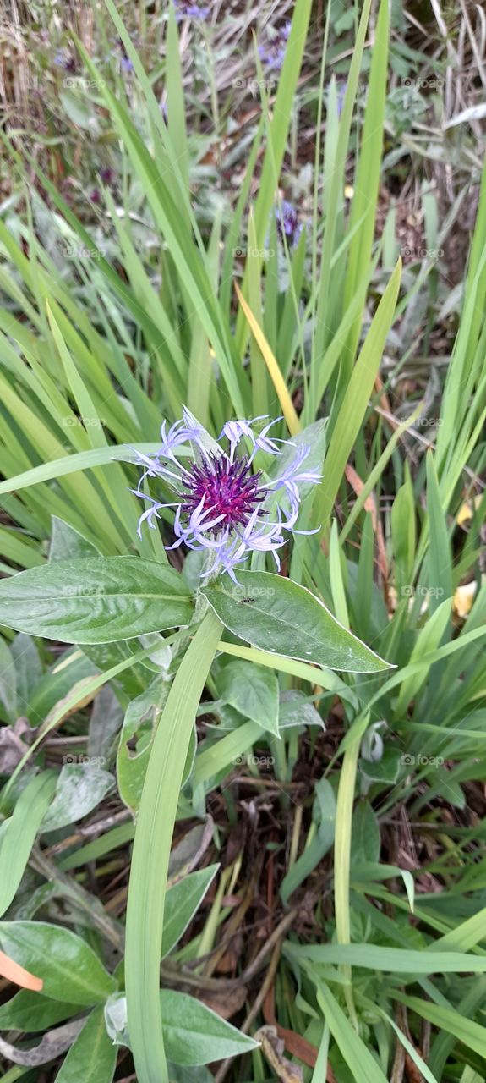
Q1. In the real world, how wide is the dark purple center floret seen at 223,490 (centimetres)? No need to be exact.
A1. 2 centimeters

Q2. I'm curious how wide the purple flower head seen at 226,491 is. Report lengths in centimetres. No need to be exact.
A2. 5 centimeters

